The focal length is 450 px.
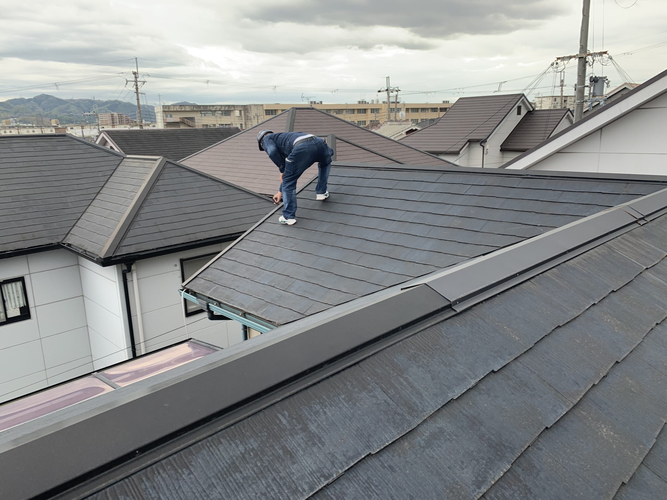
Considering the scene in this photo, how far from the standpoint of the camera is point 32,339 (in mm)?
9055

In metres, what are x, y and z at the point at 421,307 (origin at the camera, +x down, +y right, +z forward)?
(0.26, 0.40, 2.07)

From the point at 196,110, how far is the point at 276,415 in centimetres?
8004

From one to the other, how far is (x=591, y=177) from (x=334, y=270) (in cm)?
302

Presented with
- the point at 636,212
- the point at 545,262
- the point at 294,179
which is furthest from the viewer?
the point at 294,179

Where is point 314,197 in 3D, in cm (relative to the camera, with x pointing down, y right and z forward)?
(-80, -28, 683)

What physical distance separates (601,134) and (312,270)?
23.5ft

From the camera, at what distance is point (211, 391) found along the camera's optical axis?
139 cm

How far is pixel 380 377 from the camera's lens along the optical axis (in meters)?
1.63

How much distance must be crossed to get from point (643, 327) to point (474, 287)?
37.6 inches

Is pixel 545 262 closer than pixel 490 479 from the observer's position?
No

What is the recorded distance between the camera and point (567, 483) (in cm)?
138

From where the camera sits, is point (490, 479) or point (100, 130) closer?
point (490, 479)

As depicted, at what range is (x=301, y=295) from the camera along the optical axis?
488 cm

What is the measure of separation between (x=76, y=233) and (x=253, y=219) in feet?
12.1

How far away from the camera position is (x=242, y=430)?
1321 mm

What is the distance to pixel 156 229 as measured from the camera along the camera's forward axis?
8.96 meters

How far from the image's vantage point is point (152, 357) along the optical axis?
5.86 metres

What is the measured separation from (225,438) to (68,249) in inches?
362

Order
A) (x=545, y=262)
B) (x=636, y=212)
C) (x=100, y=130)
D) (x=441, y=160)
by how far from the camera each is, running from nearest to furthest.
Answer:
(x=545, y=262), (x=636, y=212), (x=441, y=160), (x=100, y=130)

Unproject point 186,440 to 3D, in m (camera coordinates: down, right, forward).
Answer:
(0.53, -0.41, 1.25)

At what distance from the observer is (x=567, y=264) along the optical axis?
2.92m

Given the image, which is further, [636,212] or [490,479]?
[636,212]
